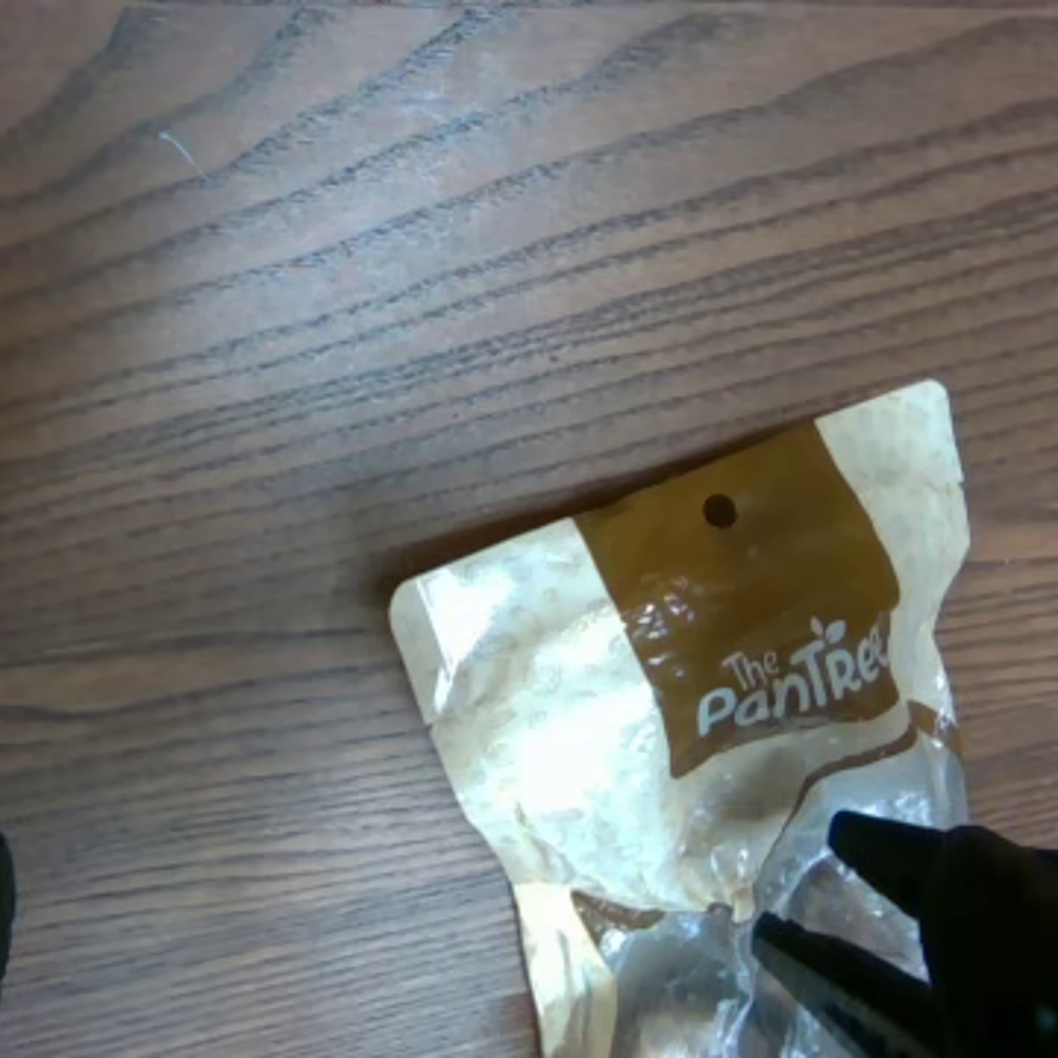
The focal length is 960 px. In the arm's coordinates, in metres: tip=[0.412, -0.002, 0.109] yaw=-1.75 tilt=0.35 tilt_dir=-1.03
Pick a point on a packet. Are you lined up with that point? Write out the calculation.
Packet: at (677, 677)
Going straight down, the gripper lands at: (305, 570)
Error right in the picture: about 0.069 m
Error up in the picture: about -0.017 m
Picture right, in the arm's axes = (cos(yaw), sin(yaw)) = (cos(-1.75), sin(-1.75)) = (-0.178, -0.984)
Picture up, in the arm's axes = (-sin(yaw), cos(yaw)) = (0.984, -0.178)
Move = error right * picture right + error up * picture up = 0.069 * (-0.178, -0.984) + (-0.017) * (0.984, -0.178) = (-0.029, -0.065) m
Goal = tip + move = (0.412, -0.002) + (-0.029, -0.065) = (0.383, -0.067) m
Length of the move = sqrt((-0.029)^2 + (-0.065)^2) = 0.071 m
Lined up (within 0.02 m)? 0.071 >= 0.02, so no
